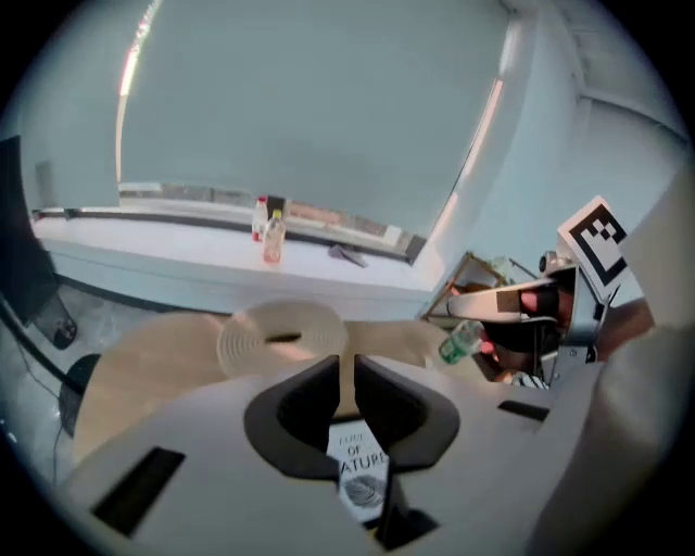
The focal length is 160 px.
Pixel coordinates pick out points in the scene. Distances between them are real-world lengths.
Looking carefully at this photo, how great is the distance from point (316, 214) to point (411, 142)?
27.80 inches

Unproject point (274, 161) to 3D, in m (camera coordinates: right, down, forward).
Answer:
(-0.331, -0.508, 0.602)

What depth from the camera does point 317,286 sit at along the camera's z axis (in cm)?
73.5

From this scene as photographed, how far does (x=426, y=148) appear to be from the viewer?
27.82 inches

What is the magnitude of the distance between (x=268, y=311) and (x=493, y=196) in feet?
4.014

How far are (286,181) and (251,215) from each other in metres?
0.335

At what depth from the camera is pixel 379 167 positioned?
2.408 ft

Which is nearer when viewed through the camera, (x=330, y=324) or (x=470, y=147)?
(x=330, y=324)

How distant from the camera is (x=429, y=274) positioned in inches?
43.25

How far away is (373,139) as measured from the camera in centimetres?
64.2

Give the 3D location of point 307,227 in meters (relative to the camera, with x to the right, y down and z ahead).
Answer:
(-0.265, -0.313, 1.016)

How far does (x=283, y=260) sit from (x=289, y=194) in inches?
12.32

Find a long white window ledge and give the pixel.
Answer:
(164, 255)

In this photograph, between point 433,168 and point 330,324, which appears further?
point 433,168

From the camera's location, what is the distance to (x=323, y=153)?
0.637m

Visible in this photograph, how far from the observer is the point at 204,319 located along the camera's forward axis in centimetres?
30.1

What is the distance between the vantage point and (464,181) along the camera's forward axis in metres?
0.849

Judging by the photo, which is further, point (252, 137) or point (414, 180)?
point (414, 180)
